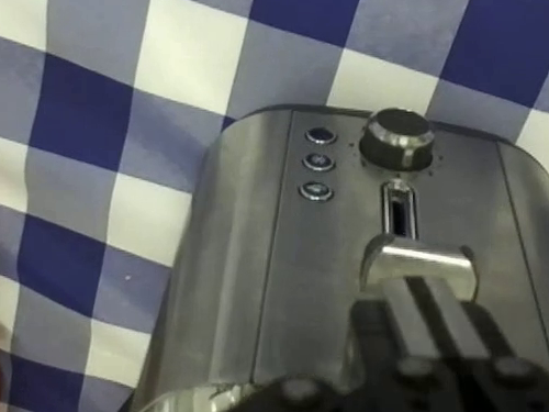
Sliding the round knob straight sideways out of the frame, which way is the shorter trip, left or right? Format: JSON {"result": "right"}
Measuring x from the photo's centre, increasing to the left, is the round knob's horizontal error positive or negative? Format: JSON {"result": "negative"}
